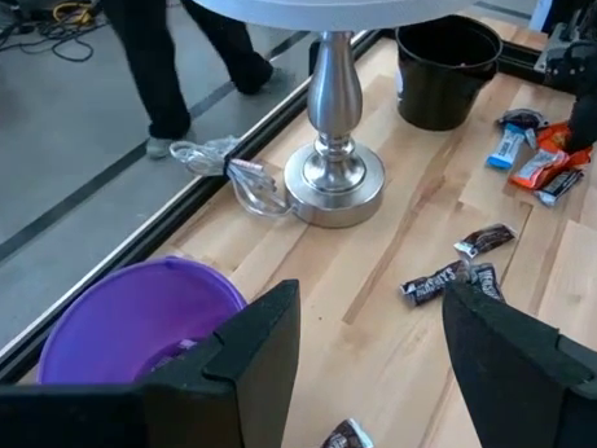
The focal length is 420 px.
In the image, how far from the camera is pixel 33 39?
8.454 ft

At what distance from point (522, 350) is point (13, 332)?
5.442 feet

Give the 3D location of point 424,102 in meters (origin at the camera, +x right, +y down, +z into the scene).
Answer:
(0.177, -0.171, 0.577)

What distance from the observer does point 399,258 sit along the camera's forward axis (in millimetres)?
475

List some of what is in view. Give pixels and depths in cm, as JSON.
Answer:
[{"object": "purple basket", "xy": [139, 332], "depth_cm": 39.3}]

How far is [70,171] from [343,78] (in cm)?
179.3

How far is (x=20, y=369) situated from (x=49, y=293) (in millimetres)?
1213

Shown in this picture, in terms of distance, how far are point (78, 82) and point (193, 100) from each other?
0.65 m

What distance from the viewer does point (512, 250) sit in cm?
47.1

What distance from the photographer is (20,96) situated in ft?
7.31

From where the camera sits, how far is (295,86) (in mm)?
2206

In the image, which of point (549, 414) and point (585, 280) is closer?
point (549, 414)

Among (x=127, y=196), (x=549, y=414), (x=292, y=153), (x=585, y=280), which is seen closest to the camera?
(x=549, y=414)

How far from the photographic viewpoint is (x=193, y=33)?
259.5 cm

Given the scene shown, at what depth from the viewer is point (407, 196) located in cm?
53.3

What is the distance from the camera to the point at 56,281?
151.3 cm

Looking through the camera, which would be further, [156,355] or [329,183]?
[329,183]

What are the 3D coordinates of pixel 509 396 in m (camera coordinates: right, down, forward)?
(0.038, 0.031, 0.071)
